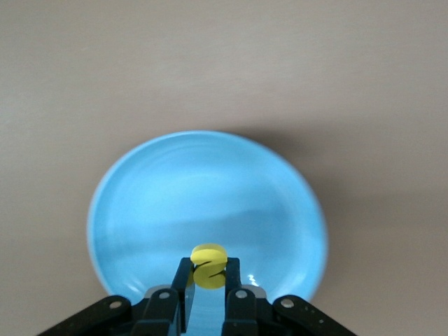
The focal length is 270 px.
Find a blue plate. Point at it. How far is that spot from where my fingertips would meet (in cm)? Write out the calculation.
Where the fingertips would meet: at (209, 273), depth ≈ 16.4 cm
Blue plate: at (185, 190), depth ≈ 23.2 cm
Forward = object depth - fingertip depth = 23.2 - 16.4 = 6.8 cm
Right of the fingertips ≈ -2.4 cm
Down from the fingertips ≈ -4.6 cm
Straight-line distance = √(forward² + right² + down²) = √(6.8² + (-2.4)² + (-4.6)²) = 8.6 cm
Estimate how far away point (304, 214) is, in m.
0.217
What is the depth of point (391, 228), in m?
0.234
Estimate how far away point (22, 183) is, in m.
0.250
